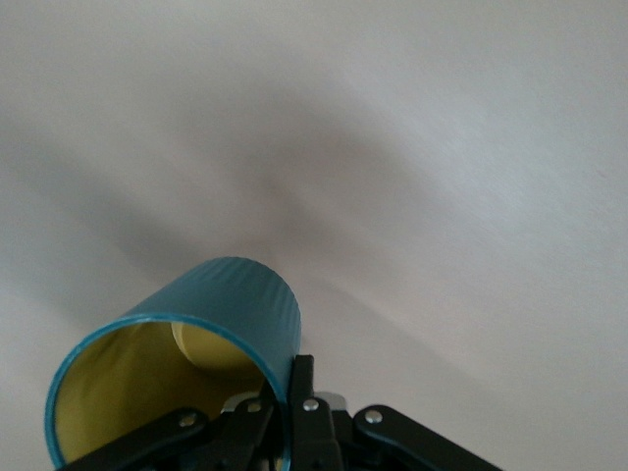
What's the straight distance from the spot at (97, 289) over to the cup at (211, 314) in centimetres? A rough figure will do.
=> 21
Along the viewing direction, how far away is the cup at (211, 314) in centimetres? A rough figure will do.
=> 13
Tell me whether the spot at (384, 119) is closer to the camera than the spot at (129, 378).
=> no
Quick one: depth of the spot at (392, 68) in centimetres? A rough figure will do.
=> 22
How far into the scene is the spot at (97, 289), counting from the camera in centimetres? A rough figure will do.
=> 29
How far is the spot at (90, 133) from where the picture was taken in centimetres? A rough figure will do.
=> 26
